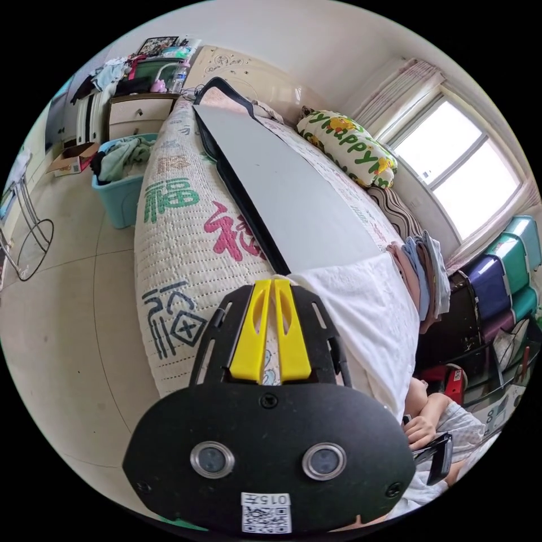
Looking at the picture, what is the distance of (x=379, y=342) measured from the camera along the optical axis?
249 millimetres

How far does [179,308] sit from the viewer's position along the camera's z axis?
160 mm

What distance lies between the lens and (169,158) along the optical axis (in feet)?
0.908

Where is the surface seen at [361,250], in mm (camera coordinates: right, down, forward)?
(259, -73, 418)

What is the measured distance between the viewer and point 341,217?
47.3 cm

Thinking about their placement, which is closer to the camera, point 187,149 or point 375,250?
point 187,149

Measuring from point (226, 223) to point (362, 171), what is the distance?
5.312 feet

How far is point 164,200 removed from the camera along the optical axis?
0.713 feet

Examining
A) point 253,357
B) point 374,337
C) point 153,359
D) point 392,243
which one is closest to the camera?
point 253,357

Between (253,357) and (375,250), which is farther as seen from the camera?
(375,250)

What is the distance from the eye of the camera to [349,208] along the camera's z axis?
0.581 metres

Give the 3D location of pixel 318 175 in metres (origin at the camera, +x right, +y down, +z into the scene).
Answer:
(0.208, -0.450, 0.613)

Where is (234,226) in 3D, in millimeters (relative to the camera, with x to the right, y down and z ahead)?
(-63, -82, 250)

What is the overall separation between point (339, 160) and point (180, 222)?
173.7 cm

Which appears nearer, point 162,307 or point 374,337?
point 162,307

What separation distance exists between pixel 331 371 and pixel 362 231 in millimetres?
599

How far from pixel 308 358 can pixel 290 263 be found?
0.190m

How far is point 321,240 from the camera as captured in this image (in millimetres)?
330

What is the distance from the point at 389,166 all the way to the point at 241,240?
1809mm

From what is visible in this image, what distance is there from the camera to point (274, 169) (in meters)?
0.416

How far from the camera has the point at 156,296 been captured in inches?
6.33

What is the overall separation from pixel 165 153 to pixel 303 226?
0.415 meters

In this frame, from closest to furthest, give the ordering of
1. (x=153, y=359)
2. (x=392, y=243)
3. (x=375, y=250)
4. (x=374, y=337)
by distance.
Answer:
(x=153, y=359)
(x=374, y=337)
(x=375, y=250)
(x=392, y=243)
